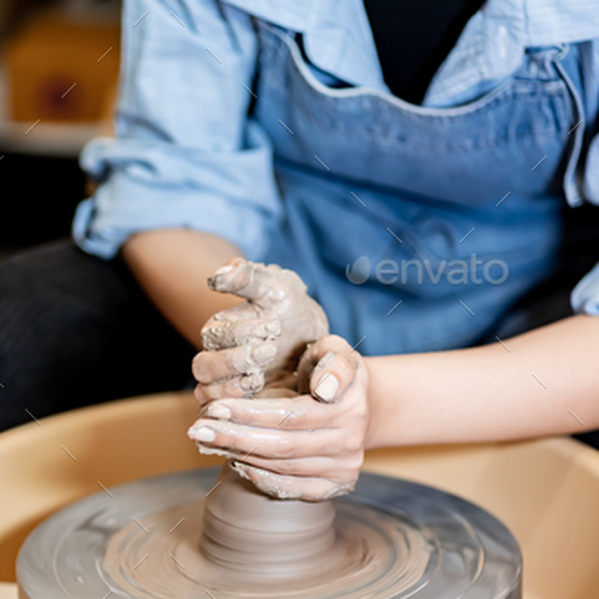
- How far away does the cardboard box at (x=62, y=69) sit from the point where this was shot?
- 199.4 cm
